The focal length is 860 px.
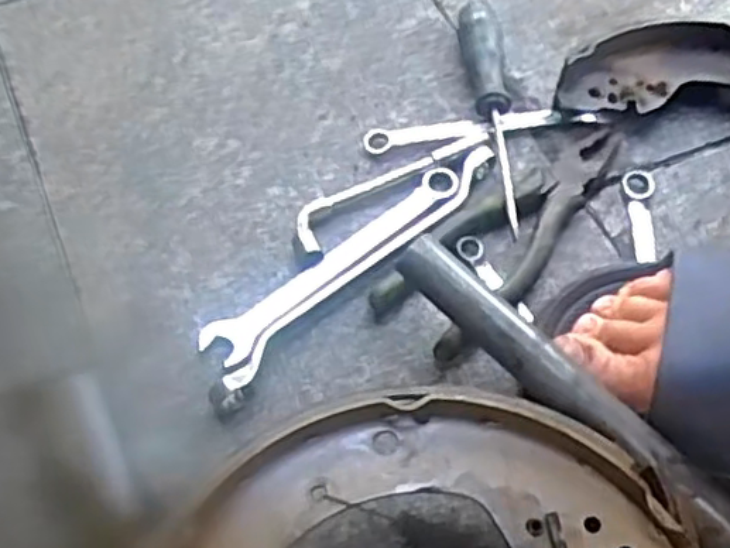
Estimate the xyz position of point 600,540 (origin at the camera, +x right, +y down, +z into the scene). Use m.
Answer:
(0.094, 0.106, 0.347)

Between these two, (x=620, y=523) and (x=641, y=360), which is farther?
(x=641, y=360)

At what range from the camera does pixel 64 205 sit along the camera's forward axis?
503 millimetres

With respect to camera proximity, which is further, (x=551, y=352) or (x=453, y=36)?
(x=453, y=36)

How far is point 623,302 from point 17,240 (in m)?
0.34

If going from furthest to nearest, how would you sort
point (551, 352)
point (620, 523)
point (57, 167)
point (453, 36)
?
1. point (453, 36)
2. point (57, 167)
3. point (551, 352)
4. point (620, 523)

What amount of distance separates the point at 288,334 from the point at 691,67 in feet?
1.05

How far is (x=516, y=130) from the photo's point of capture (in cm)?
55.8

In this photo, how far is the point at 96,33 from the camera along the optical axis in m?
0.57

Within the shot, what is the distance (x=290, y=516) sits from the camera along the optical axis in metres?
0.35

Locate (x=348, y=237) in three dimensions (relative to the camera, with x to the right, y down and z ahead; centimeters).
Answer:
(-1.0, -2.1, 50.8)

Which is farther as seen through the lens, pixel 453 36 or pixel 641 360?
pixel 453 36

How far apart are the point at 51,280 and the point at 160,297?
0.206ft

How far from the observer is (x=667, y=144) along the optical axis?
1.847ft

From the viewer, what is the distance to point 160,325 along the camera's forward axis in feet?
1.52

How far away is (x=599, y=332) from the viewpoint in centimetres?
44.6

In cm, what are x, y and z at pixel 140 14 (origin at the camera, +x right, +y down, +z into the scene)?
(-15.6, -18.0, 58.8)

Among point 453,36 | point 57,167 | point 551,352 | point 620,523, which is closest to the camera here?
point 620,523

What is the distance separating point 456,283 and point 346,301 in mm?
79

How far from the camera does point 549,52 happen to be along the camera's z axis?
1.965ft

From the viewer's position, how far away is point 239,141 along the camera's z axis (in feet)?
1.77

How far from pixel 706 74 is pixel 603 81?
7.0 centimetres

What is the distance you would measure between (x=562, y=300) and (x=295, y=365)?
0.15 m
